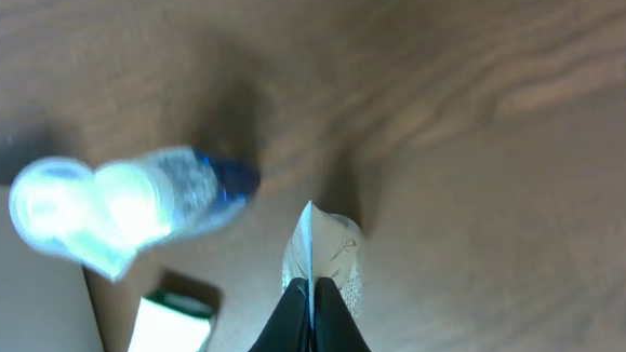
Find the depth of the spot at column 9, row 143. (Unit: cm)
31.6 cm.
Along the viewing direction, how far away is the spot at column 119, row 45? (Unit: cm)
30.9 cm.
What is the depth value of the spot at column 455, row 56? (Unit: cm)
27.9 cm.
If you stretched a string from the spot at column 72, row 90 straight to the spot at column 119, row 45, how long would it be? (Unit: cm)
5.9 cm.
Is it more than 15 cm from the camera to the spot at column 242, row 346? Yes or no?
Yes.
What's the distance to the spot at column 72, row 90 from the camera position? (Unit: cm)
31.1 cm.
How much distance separates the camera from the spot at column 161, row 114? (Unit: cm)
30.2 cm.
